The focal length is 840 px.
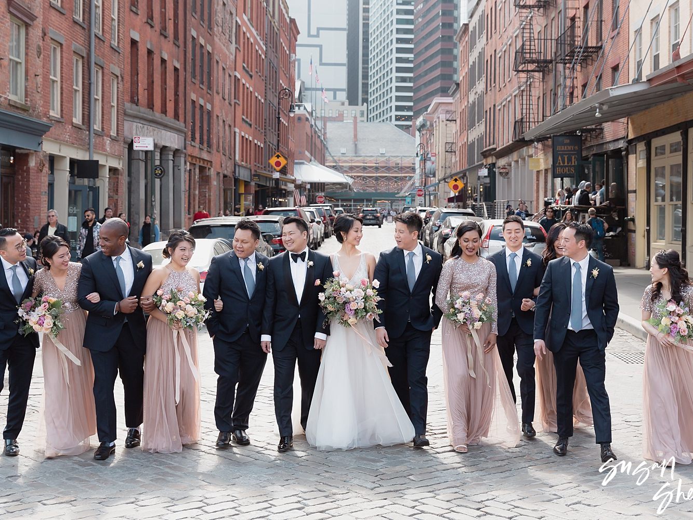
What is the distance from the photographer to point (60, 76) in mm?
23468

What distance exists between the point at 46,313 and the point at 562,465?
160 inches

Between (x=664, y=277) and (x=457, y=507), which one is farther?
(x=664, y=277)

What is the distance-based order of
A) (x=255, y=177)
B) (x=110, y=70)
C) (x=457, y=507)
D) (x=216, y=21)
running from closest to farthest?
(x=457, y=507) < (x=110, y=70) < (x=216, y=21) < (x=255, y=177)

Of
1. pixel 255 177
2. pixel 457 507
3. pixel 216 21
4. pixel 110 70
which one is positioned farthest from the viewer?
pixel 255 177

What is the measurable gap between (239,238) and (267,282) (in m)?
0.43

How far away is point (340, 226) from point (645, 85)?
39.8 ft

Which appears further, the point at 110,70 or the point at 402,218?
the point at 110,70

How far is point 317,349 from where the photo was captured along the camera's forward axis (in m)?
7.04

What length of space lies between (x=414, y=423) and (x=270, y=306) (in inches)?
59.6

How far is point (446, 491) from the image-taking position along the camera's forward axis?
566cm

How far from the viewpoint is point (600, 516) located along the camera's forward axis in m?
5.14

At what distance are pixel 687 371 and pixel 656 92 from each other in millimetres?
13659

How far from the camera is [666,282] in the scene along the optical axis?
6.49 metres

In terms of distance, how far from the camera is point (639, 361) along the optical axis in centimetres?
1119

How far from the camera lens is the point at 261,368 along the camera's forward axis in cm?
717

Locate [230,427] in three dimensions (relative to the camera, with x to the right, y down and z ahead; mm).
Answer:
(-944, 1365, 6859)

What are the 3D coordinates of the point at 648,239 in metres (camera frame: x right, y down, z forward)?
(8.49, -0.56, 23.91)

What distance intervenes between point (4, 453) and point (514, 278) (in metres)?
4.40

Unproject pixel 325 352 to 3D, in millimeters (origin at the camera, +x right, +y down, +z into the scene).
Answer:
(-171, 757, 6924)

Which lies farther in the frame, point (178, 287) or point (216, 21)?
point (216, 21)

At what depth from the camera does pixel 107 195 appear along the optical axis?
92.2 ft

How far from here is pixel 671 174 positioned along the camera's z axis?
22032 mm
